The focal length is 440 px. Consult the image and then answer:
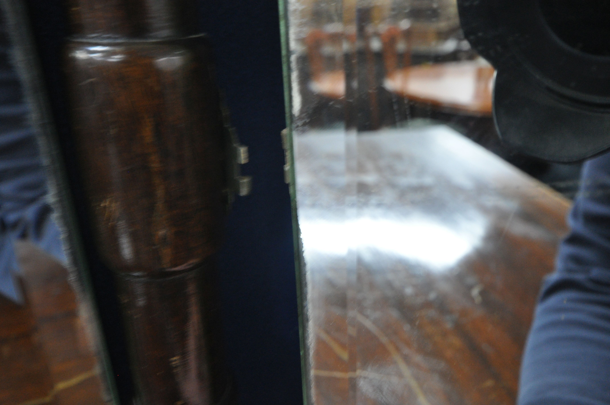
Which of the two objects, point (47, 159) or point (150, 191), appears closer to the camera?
point (150, 191)

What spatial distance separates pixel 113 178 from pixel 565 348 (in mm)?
679

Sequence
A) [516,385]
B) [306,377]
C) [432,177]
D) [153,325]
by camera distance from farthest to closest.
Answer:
[432,177] → [516,385] → [306,377] → [153,325]

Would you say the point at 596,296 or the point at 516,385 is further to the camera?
the point at 516,385

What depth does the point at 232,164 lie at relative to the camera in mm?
255

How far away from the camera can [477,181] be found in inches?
62.5

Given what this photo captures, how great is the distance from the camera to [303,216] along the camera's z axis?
1.09 feet

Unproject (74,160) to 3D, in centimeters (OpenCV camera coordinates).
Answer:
(-15, -3, 28)

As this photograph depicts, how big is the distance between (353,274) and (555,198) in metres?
1.35

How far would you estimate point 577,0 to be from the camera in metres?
0.29

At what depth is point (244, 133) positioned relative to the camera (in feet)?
1.20

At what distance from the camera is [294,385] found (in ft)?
1.47

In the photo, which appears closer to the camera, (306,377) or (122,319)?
(122,319)

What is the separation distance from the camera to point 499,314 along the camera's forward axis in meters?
1.06

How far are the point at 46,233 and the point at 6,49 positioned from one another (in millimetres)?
112

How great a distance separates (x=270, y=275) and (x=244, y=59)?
0.63 feet

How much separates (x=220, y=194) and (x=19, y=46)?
0.43ft

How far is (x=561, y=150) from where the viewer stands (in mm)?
335

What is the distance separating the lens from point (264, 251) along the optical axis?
15.6 inches

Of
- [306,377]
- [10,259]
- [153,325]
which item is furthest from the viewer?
[306,377]

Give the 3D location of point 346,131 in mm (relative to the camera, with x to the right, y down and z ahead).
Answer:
(32, -55, 337)

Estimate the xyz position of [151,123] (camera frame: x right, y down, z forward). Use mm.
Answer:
(-71, -36, 201)

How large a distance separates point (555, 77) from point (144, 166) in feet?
0.94
